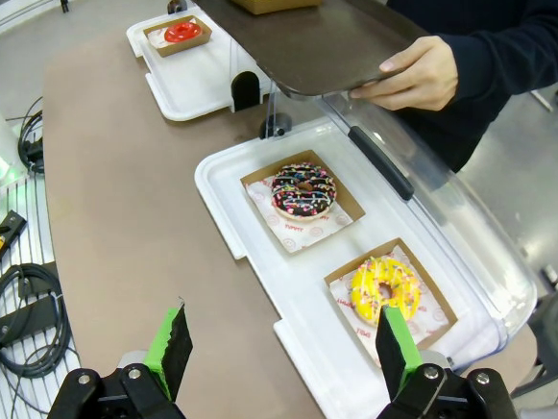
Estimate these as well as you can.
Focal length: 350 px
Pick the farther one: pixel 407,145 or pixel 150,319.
pixel 150,319

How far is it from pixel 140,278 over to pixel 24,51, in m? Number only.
3.249

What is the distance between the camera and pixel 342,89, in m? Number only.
0.351

